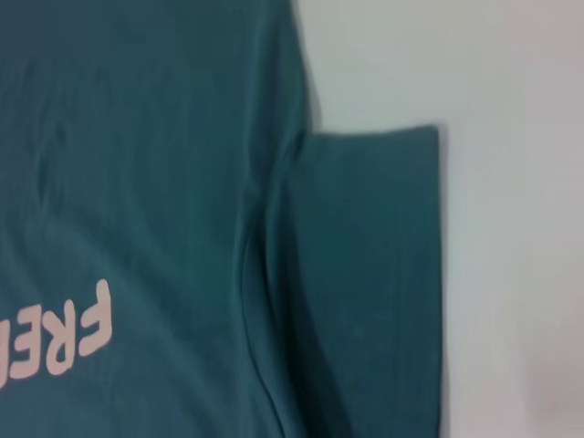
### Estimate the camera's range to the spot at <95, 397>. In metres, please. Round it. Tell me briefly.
About 0.36 meters from the camera.

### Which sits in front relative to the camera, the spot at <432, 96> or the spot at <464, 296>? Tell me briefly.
Going with the spot at <464, 296>.

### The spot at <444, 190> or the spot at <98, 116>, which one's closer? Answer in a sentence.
I'd say the spot at <444, 190>.

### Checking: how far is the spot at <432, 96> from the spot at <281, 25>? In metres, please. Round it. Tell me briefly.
Just about 0.13 meters.

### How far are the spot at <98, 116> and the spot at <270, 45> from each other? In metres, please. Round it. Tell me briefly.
Around 0.17 meters.

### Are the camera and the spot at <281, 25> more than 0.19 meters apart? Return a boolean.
true

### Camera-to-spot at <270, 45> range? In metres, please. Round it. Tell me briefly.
About 0.36 meters from the camera.

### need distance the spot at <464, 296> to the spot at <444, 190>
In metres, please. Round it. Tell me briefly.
About 0.05 meters, straight-line.

